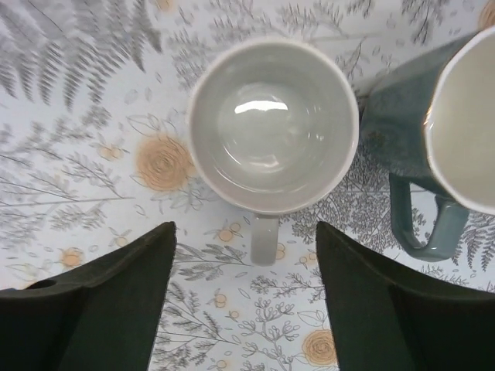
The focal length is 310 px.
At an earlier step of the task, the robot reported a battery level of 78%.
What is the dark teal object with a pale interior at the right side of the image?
A mug
Which of the teal mug at pixel (464, 116) and the pale mug at pixel (272, 124) is at the greater distance from the camera?
The pale mug.
For a two-finger grasp, how wide is the pale mug at pixel (272, 124)?
9 cm.
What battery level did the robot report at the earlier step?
78%
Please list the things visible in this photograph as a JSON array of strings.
["pale mug", "dark teal mug", "botanical-patterned surface", "two dark gripper fingers"]
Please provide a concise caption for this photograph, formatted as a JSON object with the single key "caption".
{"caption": "Two mugs on a botanical-patterned surface, viewed from above between dark gripper fingers"}
